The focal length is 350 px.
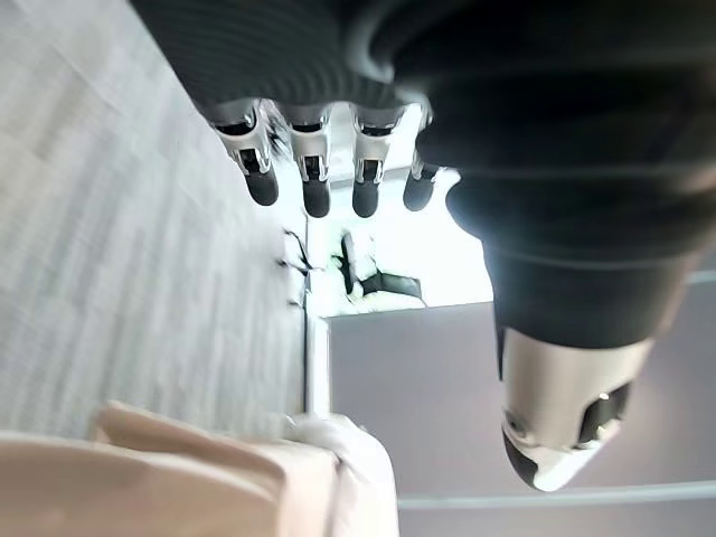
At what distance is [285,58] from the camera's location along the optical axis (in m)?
0.07

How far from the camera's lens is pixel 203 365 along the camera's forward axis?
1085 mm

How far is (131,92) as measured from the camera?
85.6 cm

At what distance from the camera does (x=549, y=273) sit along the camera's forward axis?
0.08 meters

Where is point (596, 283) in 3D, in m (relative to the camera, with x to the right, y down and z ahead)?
(0.050, -0.001, 0.075)

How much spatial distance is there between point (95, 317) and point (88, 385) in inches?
5.41

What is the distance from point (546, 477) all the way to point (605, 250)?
0.339 ft

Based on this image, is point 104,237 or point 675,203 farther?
point 104,237

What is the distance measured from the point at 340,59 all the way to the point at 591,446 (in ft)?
0.43

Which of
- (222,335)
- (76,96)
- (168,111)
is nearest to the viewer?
(76,96)

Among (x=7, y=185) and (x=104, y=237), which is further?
(x=104, y=237)

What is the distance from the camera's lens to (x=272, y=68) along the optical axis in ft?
0.25

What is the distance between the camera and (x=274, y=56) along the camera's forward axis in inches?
2.85

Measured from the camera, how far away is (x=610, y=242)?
65 mm

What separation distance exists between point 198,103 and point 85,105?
0.90 m

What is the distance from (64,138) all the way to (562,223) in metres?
0.92

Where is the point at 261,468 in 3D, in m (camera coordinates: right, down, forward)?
(-0.128, 0.222, 0.433)

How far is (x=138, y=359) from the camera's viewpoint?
837mm

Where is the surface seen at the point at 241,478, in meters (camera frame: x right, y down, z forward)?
(-0.146, 0.224, 0.414)

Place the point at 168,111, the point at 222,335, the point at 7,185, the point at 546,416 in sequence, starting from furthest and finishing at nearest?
the point at 222,335 > the point at 168,111 > the point at 7,185 > the point at 546,416

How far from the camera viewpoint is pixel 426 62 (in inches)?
2.39

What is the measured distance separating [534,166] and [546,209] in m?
0.01

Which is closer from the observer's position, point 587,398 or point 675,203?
point 675,203
